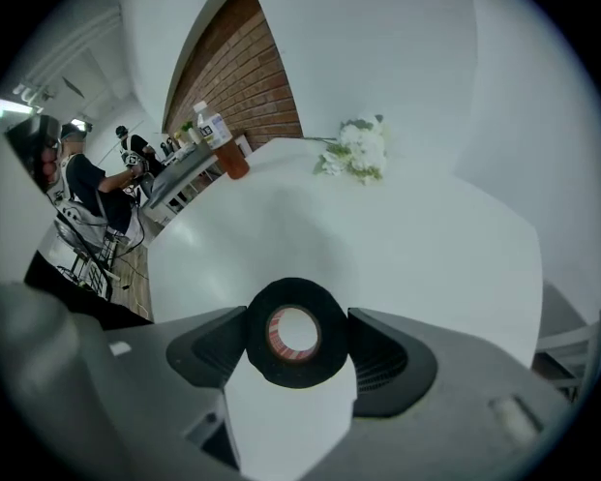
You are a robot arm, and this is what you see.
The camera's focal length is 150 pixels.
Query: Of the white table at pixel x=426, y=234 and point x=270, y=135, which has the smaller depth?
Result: The white table at pixel x=426, y=234.
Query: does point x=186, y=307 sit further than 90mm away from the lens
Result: Yes.
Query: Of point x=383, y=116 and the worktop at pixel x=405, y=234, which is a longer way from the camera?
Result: Point x=383, y=116.
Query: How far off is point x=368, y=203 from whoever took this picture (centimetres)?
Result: 21.5cm.
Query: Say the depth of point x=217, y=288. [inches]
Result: 8.5in.
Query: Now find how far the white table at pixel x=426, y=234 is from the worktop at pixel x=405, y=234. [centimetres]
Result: 3.0cm.
